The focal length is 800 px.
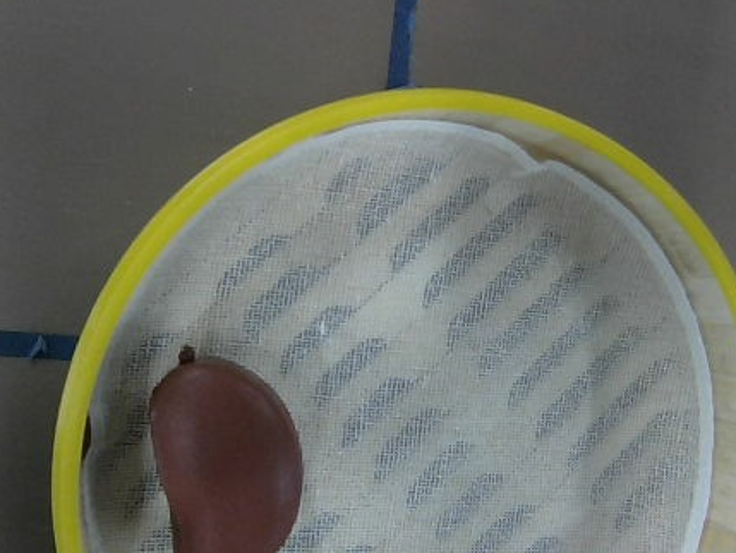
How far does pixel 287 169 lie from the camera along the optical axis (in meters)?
0.245

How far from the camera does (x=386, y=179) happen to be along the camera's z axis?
261 millimetres

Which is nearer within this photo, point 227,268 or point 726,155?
point 227,268

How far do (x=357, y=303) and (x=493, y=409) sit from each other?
6.1 centimetres

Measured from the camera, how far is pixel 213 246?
24.7cm

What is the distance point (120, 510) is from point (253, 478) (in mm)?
49

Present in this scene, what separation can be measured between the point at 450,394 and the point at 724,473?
4.00 inches

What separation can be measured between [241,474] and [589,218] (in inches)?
5.66

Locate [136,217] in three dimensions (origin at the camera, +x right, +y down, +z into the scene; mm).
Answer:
(-95, -24, 326)

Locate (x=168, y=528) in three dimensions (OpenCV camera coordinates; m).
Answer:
(-0.064, 0.080, 0.251)

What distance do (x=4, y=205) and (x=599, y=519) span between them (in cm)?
25.6

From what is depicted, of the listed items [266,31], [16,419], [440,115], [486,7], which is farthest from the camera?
[486,7]

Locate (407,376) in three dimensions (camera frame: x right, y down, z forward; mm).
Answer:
(13, 34, 266)

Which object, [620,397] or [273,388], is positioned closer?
[273,388]

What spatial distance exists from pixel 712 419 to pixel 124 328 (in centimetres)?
20.3

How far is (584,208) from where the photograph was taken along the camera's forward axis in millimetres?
272

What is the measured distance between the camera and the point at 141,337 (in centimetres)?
24.6

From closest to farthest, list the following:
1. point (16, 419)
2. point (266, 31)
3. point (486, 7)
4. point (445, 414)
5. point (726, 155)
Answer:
point (445, 414) → point (16, 419) → point (266, 31) → point (486, 7) → point (726, 155)

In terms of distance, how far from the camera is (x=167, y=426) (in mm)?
236

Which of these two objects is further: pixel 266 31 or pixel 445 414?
pixel 266 31

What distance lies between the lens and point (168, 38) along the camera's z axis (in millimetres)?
330

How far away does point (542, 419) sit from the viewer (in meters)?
0.277

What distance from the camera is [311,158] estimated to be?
0.247 metres
